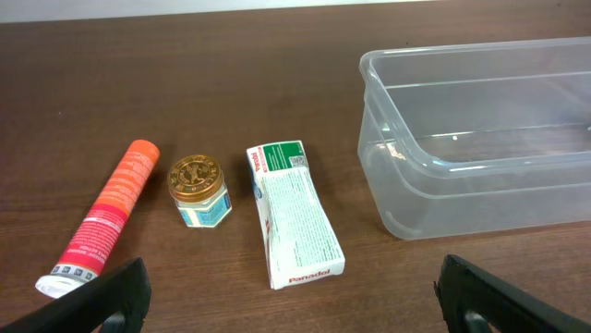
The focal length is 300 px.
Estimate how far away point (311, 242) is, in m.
0.211
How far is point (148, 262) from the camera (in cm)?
23.1
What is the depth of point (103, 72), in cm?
41.2
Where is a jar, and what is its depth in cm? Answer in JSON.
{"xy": [198, 189], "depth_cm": 21.5}
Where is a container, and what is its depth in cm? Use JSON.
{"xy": [475, 151], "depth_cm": 31.0}
